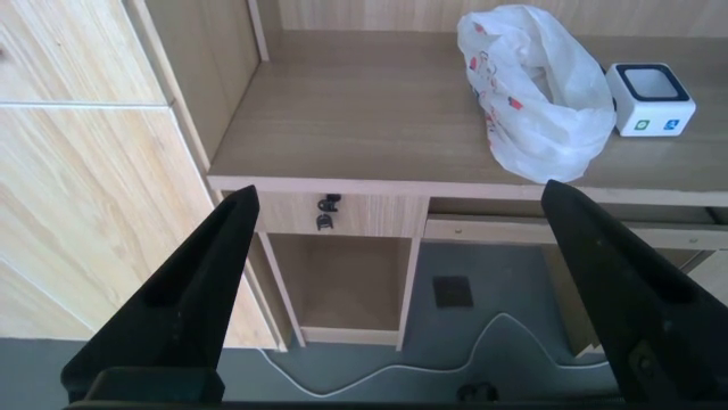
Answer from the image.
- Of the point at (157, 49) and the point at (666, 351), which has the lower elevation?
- the point at (157, 49)
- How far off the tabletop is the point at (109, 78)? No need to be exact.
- 6 inches
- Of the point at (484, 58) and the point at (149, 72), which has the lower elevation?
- the point at (484, 58)
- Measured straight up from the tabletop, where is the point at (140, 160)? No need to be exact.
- 1 inch
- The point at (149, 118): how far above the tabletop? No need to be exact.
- 4 inches
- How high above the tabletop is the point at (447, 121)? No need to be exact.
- 0 inches
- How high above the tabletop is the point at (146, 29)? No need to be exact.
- 8 inches
